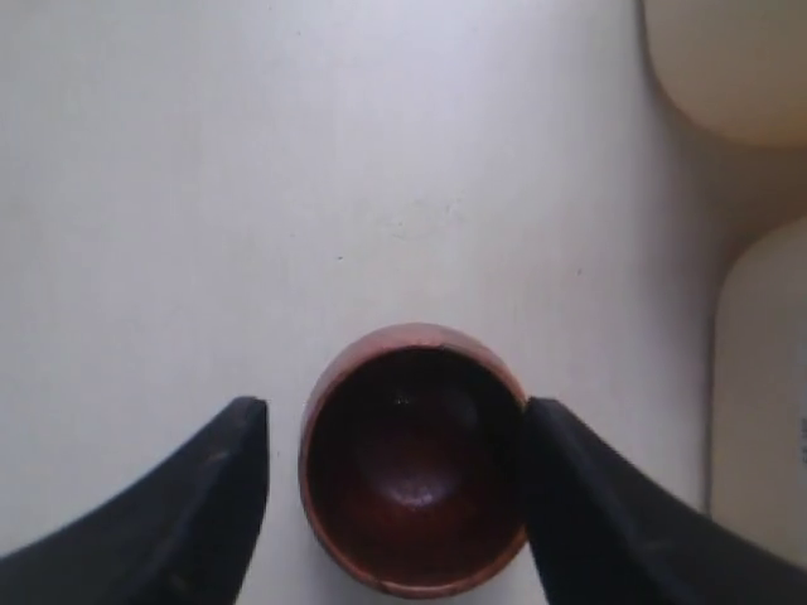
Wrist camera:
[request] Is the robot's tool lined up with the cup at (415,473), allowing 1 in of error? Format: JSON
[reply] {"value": false}
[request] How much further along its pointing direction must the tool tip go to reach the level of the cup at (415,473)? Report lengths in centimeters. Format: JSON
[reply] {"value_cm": 9}
